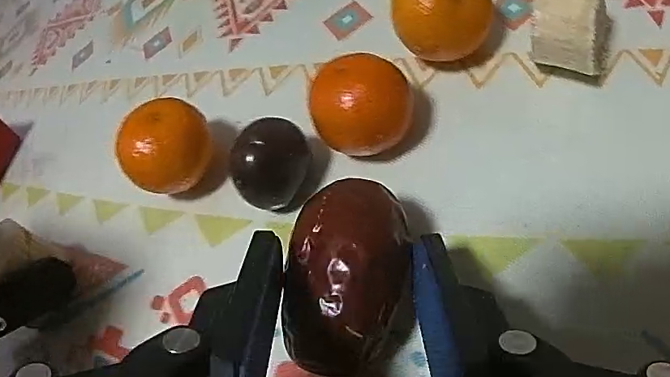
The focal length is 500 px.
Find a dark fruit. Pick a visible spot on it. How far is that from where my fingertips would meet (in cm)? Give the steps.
Where the fingertips would meet: at (346, 254), depth: about 12.9 cm
Dark fruit: at (268, 161), depth: about 14.8 cm
Ahead = object depth - fingertip depth = 14.8 - 12.9 = 1.9 cm
Right of the fingertips: about -2.3 cm
Down from the fingertips: about -2.3 cm
Distance = sqrt(ahead^2 + right^2 + down^2) = sqrt(1.9^2 + (-2.3)^2 + (-2.3)^2) = 3.8 cm
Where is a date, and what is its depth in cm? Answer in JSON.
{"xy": [347, 280], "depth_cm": 10.6}
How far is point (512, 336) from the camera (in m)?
0.078
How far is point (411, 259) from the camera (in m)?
0.119
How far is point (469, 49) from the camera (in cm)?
16.2
